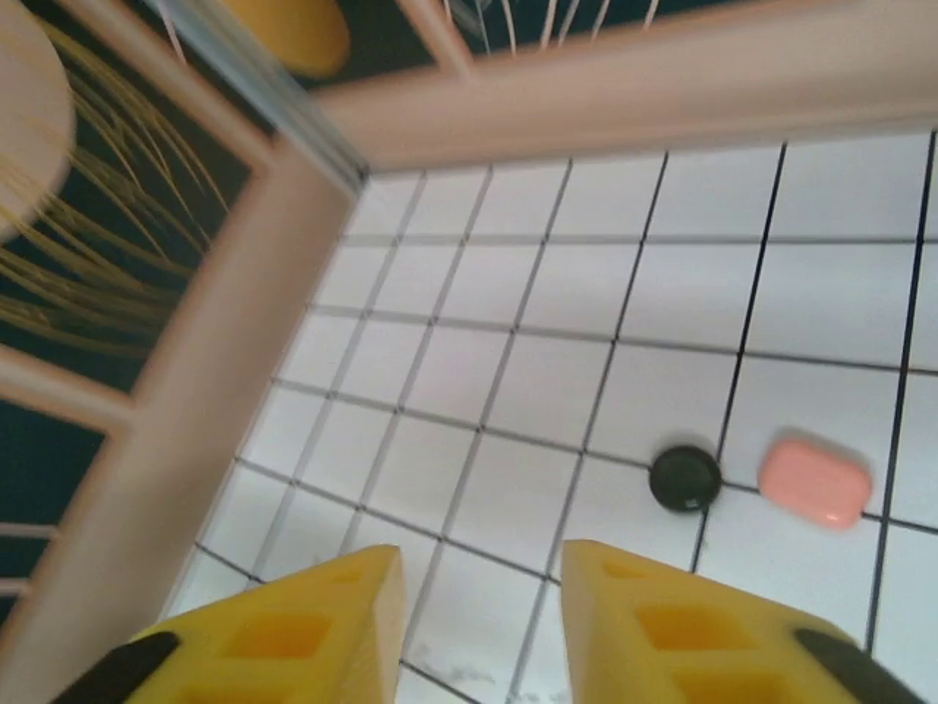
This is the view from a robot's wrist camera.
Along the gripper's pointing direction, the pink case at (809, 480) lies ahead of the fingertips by 9 inches.
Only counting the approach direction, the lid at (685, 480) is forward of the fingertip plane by 10 inches.
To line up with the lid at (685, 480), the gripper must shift right.
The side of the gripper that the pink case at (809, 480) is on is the right.
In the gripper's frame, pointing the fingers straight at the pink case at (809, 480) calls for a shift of 8 inches right and 6 inches down.
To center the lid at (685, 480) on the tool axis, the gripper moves 6 inches right and 7 inches down.
